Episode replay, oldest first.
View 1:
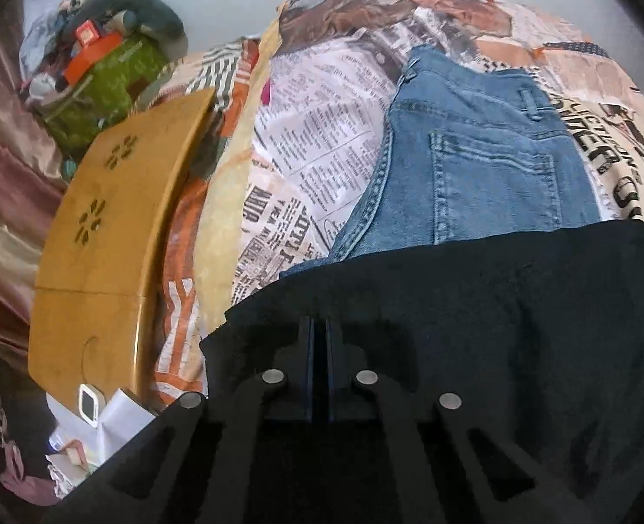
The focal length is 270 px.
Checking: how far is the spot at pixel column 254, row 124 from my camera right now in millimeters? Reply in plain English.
Approximately 209 mm.
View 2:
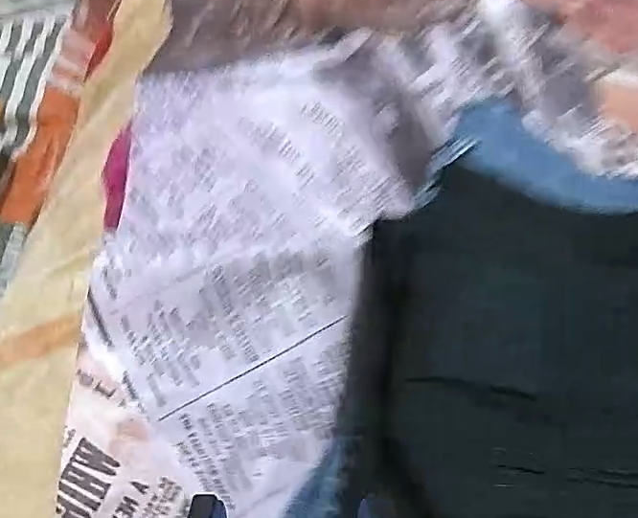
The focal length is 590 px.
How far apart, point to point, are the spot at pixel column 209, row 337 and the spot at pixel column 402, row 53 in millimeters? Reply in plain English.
It's about 213 mm.
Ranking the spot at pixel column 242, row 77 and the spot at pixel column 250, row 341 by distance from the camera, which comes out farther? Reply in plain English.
the spot at pixel column 242, row 77
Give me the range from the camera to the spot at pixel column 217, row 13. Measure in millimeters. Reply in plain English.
Roughly 352 mm.
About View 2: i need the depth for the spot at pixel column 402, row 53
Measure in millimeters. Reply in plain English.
Roughly 338 mm.
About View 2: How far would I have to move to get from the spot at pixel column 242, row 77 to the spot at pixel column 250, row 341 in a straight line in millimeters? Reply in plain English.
Just about 156 mm.
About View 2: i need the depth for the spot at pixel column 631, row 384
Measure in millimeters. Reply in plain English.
Around 174 mm.
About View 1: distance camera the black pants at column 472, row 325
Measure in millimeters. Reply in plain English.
Approximately 136 mm.
